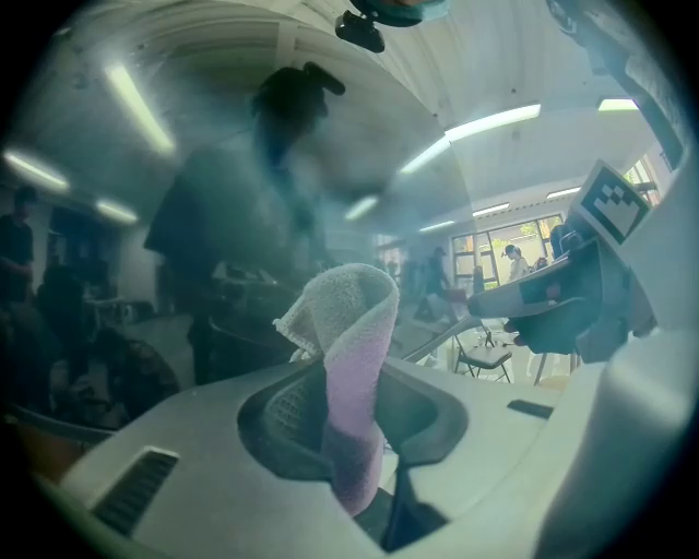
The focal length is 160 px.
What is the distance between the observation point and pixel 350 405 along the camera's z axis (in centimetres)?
10.2

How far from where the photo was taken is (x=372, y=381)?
0.100 meters
